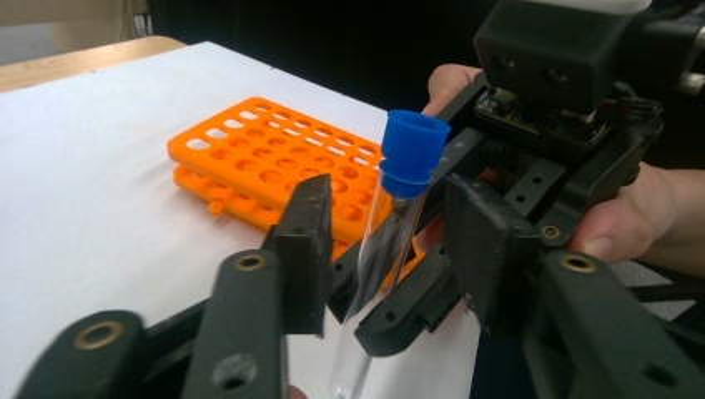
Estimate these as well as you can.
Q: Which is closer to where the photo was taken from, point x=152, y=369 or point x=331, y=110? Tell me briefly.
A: Pretty sure it's point x=152, y=369.
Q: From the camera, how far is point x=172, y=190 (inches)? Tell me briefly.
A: Depth: 12.1 inches.
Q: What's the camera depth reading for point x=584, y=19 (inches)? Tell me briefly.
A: 4.0 inches, roughly.
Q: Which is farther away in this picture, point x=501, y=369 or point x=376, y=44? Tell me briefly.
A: Point x=376, y=44.
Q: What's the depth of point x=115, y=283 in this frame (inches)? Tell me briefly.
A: I'd say 9.1 inches.
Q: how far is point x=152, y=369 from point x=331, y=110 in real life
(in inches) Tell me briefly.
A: Straight line: 17.2 inches.
